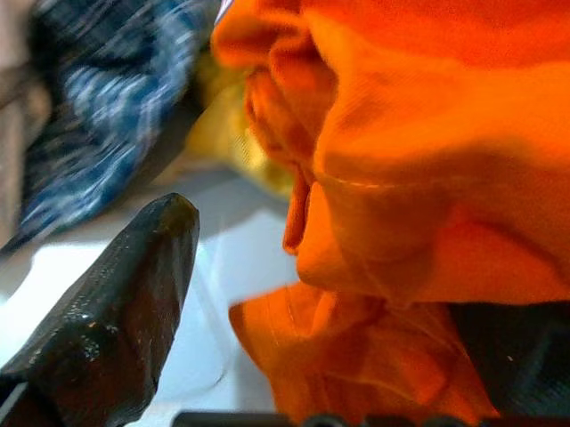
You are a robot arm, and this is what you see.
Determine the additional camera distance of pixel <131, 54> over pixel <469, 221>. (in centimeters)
From the camera, pixel <131, 54> is more distant than pixel <469, 221> by 9.6 centimeters.
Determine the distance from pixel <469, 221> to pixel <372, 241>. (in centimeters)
The estimated distance from pixel <372, 241> to pixel <469, 221> is 1.6 centimeters.
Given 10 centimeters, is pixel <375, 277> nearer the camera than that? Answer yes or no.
Yes.
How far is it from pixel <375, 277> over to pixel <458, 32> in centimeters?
distance from pixel <375, 277> to pixel <458, 32> is roughly 4.6 centimeters
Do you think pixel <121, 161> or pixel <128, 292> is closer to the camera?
Looking at pixel <121, 161> and pixel <128, 292>, the camera sits closer to pixel <128, 292>.
